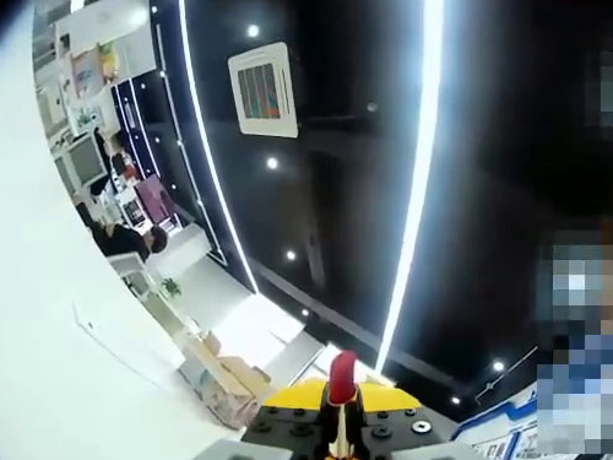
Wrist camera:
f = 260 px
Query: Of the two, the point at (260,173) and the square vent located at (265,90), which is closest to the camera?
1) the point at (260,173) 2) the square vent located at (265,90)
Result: 2
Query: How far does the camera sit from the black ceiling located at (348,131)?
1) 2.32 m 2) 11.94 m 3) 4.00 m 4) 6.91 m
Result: 1
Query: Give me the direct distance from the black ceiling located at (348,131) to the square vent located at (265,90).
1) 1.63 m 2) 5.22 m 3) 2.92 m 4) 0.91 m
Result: 4
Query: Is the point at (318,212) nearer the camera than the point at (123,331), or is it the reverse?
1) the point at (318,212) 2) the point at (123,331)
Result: 2
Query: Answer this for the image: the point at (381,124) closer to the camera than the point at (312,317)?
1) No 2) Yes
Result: 2
